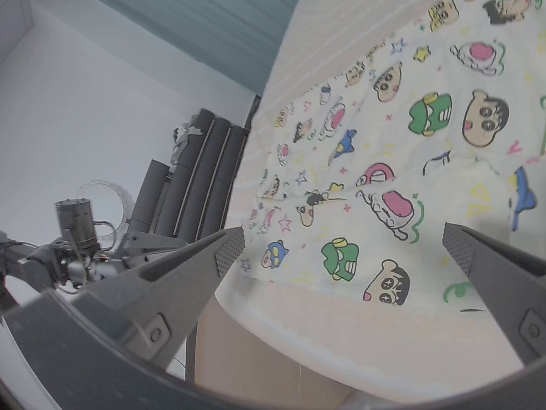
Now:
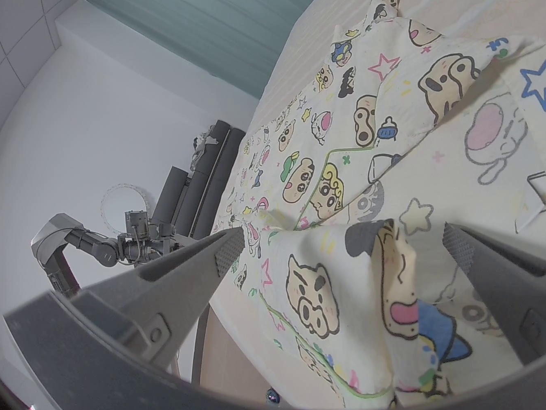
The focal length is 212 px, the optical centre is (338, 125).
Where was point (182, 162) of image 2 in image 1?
[162, 156]
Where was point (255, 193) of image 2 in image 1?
[345, 162]
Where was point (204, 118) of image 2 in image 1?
[186, 107]
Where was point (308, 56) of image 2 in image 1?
[363, 10]
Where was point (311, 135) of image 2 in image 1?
[462, 68]
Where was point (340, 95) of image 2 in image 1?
[495, 23]
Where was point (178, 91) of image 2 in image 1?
[158, 77]
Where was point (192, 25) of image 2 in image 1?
[176, 4]
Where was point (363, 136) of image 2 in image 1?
out of view
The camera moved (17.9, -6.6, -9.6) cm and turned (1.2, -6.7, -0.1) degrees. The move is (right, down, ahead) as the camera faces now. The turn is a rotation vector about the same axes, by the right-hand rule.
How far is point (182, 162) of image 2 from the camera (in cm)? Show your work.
Same point in image 1: (162, 156)
Lens distortion: too large to triangulate
Depth by eye ≈ 191.1 cm
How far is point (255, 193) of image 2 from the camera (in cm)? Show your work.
Same point in image 1: (345, 162)
Lens distortion: too large to triangulate
Depth by eye ≈ 34.2 cm
